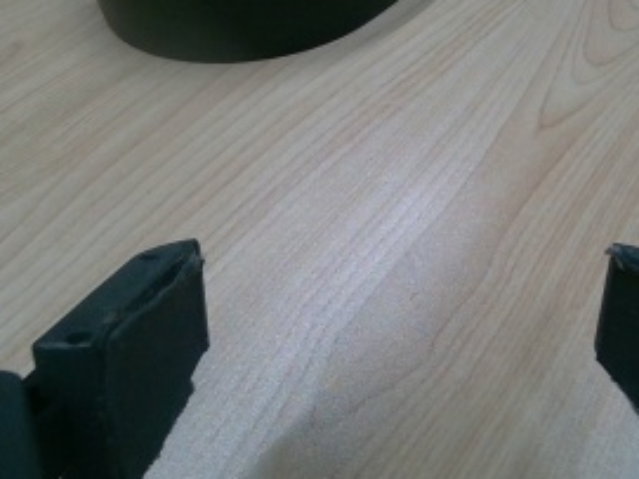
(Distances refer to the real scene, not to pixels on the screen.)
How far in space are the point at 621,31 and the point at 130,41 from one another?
0.245m

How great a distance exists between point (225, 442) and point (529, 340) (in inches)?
3.56

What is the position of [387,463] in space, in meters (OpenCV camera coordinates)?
(0.018, 0.058, 0.130)

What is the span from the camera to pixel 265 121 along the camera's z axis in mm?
222

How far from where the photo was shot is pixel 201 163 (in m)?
0.209

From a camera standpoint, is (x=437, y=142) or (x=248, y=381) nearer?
(x=248, y=381)

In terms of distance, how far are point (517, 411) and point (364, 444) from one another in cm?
4.2

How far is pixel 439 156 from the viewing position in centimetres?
19.7

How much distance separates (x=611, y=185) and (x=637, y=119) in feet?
0.141

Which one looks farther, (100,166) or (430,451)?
(100,166)

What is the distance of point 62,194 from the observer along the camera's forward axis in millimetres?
206

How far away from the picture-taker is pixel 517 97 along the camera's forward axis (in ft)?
0.709

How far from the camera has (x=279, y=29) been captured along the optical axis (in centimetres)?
24.3

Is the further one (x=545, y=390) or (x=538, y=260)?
(x=538, y=260)

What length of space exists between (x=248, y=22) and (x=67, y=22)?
4.84 inches

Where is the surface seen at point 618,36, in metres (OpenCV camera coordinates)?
(0.145, -0.098, 0.238)

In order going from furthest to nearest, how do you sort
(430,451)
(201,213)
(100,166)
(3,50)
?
(3,50) → (100,166) → (201,213) → (430,451)

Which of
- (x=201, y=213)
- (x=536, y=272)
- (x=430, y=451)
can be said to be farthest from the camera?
(x=201, y=213)

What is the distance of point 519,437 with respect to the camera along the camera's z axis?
130 mm

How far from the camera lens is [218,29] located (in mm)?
240

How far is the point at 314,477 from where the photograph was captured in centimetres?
13.0

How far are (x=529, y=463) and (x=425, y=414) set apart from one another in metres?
0.028

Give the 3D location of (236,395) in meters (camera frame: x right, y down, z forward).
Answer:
(-0.023, 0.044, 0.146)
